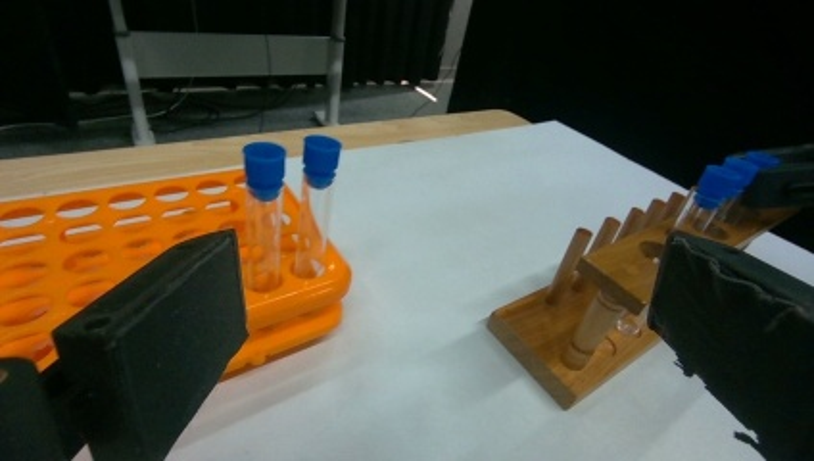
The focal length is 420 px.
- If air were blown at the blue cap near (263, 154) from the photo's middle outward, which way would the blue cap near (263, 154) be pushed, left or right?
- Left.
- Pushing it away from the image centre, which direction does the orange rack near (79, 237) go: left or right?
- Left.
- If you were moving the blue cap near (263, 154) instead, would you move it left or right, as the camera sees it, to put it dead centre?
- Right.
